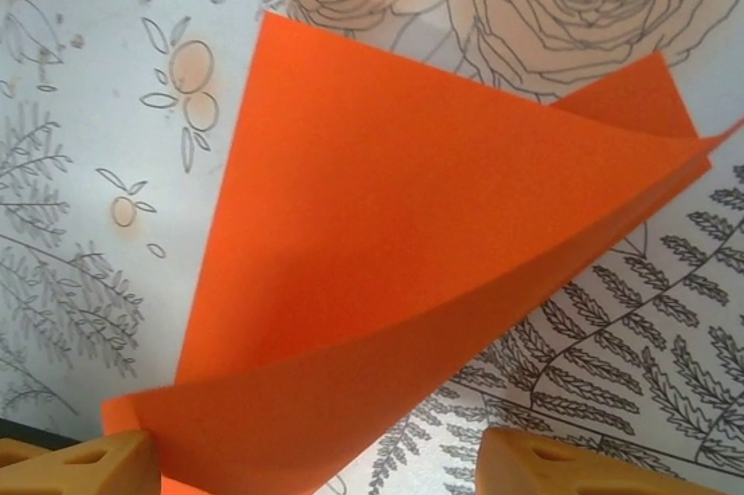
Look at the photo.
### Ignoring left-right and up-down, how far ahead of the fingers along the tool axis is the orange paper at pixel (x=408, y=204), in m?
0.012

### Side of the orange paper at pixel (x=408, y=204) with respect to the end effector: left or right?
right

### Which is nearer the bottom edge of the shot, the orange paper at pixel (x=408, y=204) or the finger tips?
the finger tips

